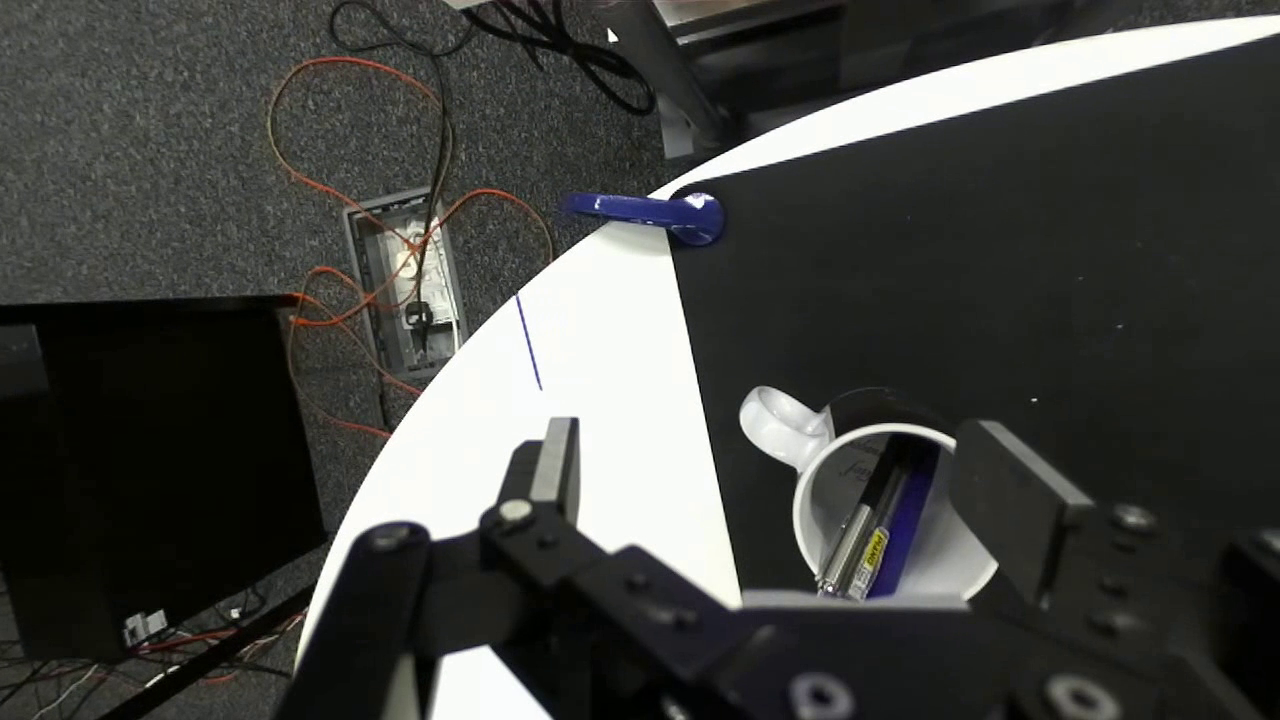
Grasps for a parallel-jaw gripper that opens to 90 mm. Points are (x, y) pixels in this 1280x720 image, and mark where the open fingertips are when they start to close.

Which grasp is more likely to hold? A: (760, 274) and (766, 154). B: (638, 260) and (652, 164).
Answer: B

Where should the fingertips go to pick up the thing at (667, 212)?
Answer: [[643, 180], [645, 245]]

